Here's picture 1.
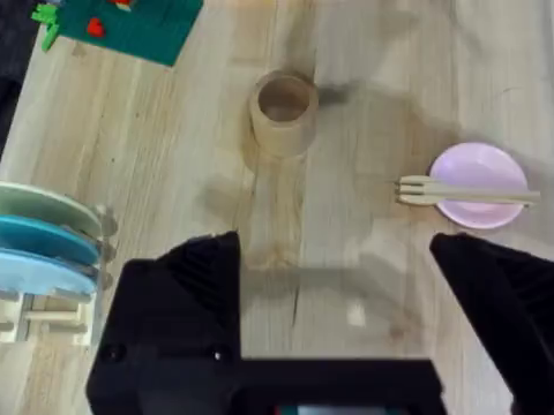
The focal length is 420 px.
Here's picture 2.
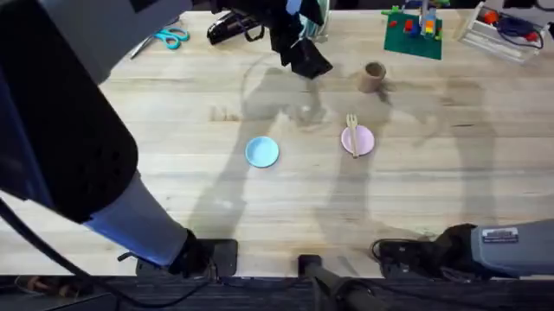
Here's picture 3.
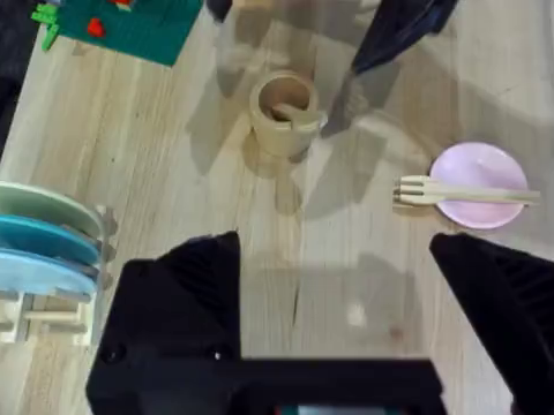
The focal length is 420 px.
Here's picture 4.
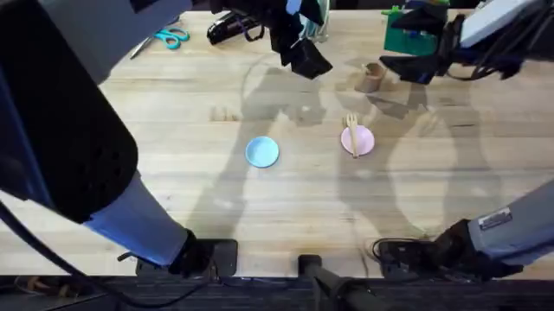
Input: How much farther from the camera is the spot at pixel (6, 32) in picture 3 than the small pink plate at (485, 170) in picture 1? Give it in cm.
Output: 103.0 cm
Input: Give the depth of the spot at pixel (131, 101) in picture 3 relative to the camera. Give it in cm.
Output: 43.0 cm
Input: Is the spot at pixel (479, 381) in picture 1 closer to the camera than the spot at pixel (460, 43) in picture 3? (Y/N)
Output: Y
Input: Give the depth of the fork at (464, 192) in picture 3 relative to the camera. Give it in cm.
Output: 37.5 cm
